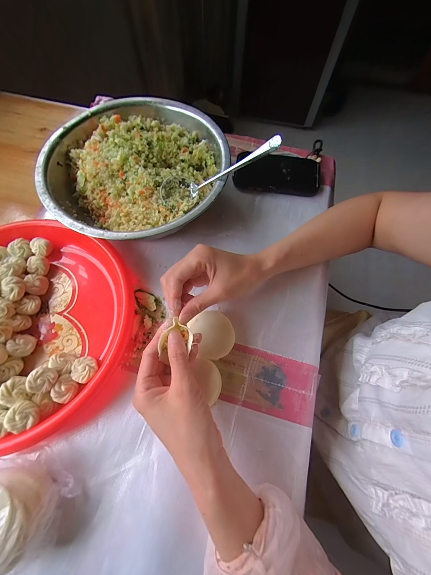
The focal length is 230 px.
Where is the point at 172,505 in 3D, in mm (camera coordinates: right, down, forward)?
(-46, 235, 251)

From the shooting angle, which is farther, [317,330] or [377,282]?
[377,282]

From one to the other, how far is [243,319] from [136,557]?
10.86 inches

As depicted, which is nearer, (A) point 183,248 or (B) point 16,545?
(B) point 16,545

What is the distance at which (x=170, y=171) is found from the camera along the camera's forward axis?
0.357m

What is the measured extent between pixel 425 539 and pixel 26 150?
2.556 ft

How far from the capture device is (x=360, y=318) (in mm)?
484

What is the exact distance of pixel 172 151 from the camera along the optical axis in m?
0.373

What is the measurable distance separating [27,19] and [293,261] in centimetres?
166.9

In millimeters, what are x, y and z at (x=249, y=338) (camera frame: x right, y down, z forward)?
(47, 71, 324)

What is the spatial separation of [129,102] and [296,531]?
612 millimetres

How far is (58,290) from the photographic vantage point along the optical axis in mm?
348

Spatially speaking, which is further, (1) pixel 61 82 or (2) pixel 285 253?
(1) pixel 61 82

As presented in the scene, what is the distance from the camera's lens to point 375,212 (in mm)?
342

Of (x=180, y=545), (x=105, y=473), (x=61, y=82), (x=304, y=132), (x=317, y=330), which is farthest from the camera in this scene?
(x=304, y=132)

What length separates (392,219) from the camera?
317 millimetres

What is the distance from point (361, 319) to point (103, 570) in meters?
0.529

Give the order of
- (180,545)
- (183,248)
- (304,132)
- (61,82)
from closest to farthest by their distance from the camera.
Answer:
(180,545)
(183,248)
(61,82)
(304,132)

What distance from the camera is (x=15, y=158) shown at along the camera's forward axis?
1.505ft

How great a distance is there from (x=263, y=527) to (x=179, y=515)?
0.324 feet

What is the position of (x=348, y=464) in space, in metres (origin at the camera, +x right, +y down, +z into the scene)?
(0.172, 0.229, 0.300)

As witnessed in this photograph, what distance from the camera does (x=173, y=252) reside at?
0.372m

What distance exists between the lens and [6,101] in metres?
0.524
